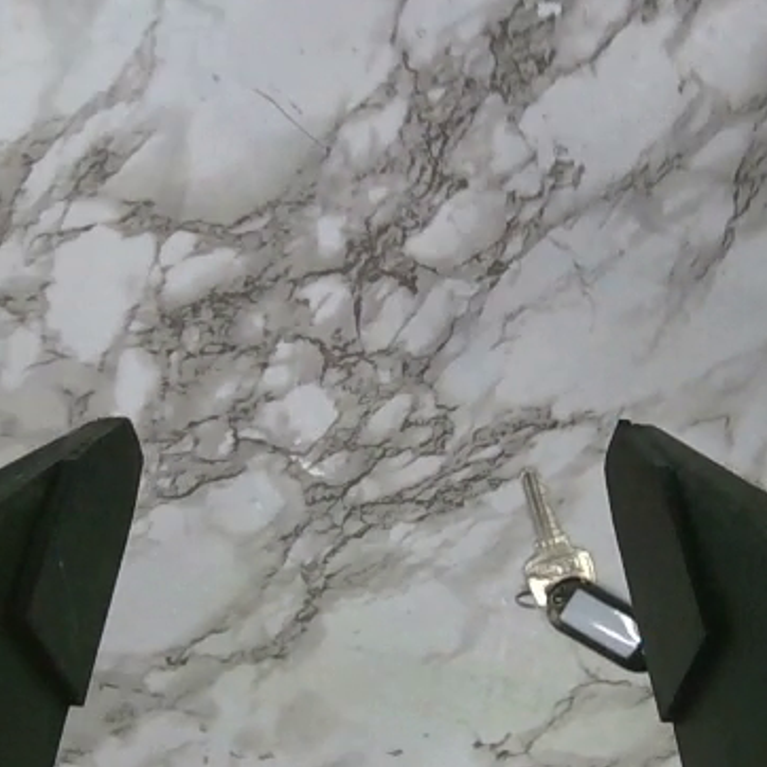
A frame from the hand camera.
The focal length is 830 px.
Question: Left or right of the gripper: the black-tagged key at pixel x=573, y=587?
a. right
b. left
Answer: a

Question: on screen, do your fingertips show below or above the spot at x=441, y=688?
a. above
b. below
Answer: a

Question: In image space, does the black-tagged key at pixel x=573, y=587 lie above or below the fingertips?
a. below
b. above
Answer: a

